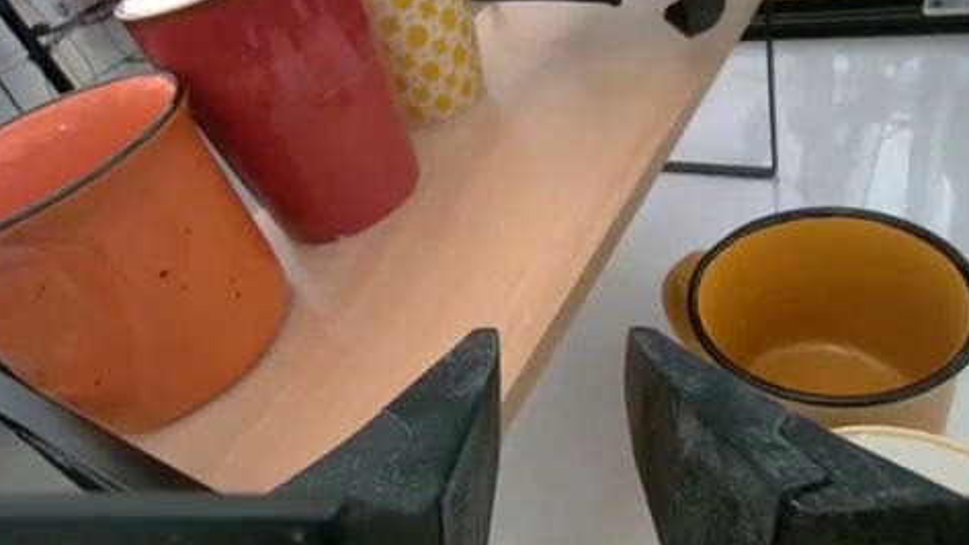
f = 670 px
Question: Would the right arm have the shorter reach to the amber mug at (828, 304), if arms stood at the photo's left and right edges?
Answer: yes

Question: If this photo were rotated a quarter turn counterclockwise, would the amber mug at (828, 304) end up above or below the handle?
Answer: above

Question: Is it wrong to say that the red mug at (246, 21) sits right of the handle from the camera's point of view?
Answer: yes

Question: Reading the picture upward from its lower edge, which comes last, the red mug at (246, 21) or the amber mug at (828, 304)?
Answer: the red mug

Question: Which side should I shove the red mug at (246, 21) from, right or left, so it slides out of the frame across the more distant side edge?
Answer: left

